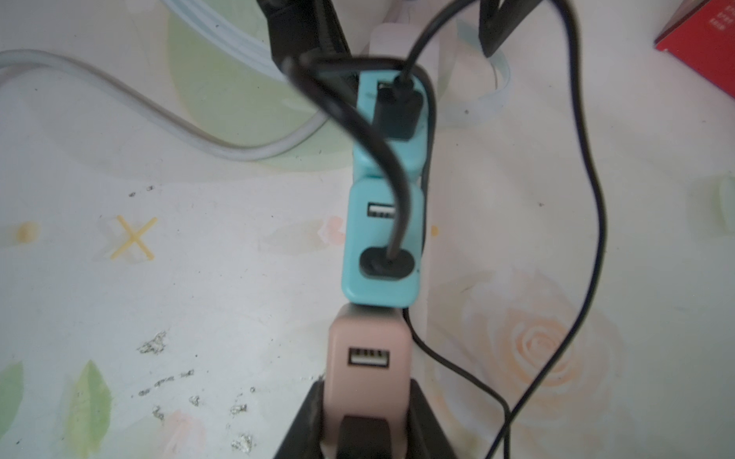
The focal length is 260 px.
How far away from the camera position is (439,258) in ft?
0.52

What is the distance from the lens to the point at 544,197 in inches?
6.59

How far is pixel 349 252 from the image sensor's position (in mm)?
90

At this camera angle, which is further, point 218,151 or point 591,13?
point 591,13

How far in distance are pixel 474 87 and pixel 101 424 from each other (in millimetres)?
285

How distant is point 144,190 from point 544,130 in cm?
25.4

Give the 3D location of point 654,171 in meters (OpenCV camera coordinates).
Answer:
(0.183, -0.034, 0.173)

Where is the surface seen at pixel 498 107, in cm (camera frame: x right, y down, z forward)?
(8.5, -7.4, 17.7)

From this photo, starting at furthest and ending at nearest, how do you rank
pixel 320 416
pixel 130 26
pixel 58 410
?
pixel 130 26 → pixel 58 410 → pixel 320 416

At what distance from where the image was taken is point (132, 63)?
6.94 inches

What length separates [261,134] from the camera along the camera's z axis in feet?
0.55

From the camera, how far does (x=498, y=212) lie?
0.16 meters

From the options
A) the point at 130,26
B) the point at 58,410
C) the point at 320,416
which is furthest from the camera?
the point at 130,26

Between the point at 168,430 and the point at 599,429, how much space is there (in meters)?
0.23

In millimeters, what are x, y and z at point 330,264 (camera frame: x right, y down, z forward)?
(-22, 20, 154)

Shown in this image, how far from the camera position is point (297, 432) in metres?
0.07

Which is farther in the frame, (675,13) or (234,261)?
(675,13)

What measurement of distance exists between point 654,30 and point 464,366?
253mm

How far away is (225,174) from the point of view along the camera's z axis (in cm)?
16.3

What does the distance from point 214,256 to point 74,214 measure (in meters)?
0.09

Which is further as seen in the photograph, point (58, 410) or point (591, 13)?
point (591, 13)

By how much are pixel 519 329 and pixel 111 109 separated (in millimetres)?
282

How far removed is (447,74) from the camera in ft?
0.59
